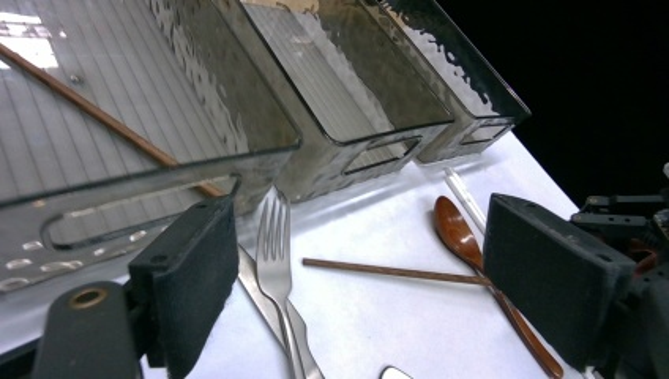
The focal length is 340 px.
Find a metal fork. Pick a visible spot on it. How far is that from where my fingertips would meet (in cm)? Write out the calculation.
Where the fingertips would meet: pixel (363, 212), depth ≈ 11.4 cm
Metal fork: pixel (272, 255), depth ≈ 22.7 cm
Ahead = object depth - fingertip depth = 22.7 - 11.4 = 11.3 cm
Right of the fingertips ≈ -5.1 cm
Down from the fingertips ≈ 3.6 cm
Straight-line distance = √(ahead² + right² + down²) = √(11.3² + (-5.1)² + 3.6²) = 12.9 cm
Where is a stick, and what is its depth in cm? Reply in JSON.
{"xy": [44, 79], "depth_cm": 21.3}
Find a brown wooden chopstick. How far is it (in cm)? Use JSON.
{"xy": [466, 280], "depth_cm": 29.5}
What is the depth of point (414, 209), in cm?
32.8
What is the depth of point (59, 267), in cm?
15.8
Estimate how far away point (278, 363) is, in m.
0.194
